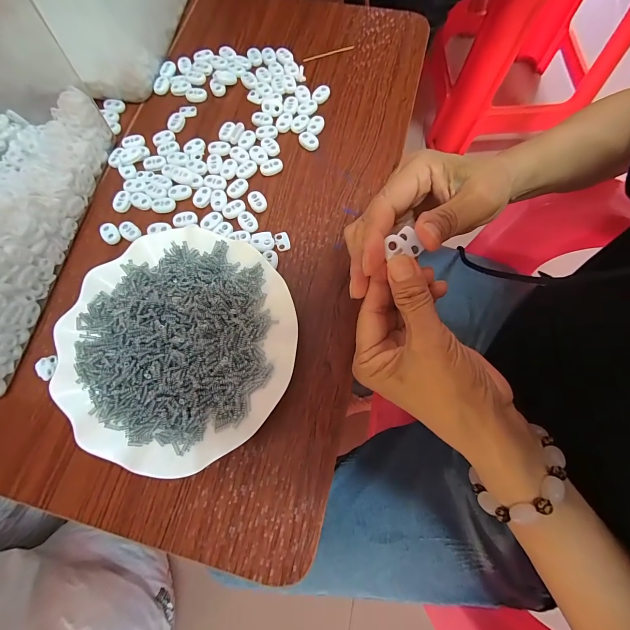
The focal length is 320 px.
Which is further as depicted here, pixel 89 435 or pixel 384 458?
pixel 384 458

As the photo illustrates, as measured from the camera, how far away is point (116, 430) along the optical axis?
236 mm

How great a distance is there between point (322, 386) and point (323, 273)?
100 mm

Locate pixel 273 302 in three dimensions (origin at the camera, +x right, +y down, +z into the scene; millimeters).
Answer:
(-34, -10, 260)

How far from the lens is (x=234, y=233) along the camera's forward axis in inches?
11.58

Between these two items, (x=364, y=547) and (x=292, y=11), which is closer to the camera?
(x=364, y=547)

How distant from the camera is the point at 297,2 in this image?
385mm

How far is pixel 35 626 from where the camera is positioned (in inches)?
13.90

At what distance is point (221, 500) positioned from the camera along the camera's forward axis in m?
0.239

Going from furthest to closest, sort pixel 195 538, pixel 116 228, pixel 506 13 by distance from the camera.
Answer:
pixel 506 13, pixel 116 228, pixel 195 538

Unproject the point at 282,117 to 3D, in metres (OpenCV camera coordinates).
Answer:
(-0.034, -0.204, 0.330)

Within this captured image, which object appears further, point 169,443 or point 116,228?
point 116,228

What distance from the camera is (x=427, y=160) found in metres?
0.204

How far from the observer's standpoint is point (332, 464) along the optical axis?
24.2 centimetres

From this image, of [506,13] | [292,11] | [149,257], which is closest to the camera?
[149,257]

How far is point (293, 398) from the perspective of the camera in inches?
10.21

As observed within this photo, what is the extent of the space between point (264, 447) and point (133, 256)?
0.194m

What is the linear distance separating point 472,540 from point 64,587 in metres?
0.534

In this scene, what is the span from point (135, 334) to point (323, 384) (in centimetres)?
15.5

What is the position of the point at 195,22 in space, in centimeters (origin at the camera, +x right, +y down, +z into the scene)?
(-14.1, -34.6, 37.7)

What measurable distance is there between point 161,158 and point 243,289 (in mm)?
176

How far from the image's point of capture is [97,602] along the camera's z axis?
0.442 m

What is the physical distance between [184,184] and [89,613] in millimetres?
565
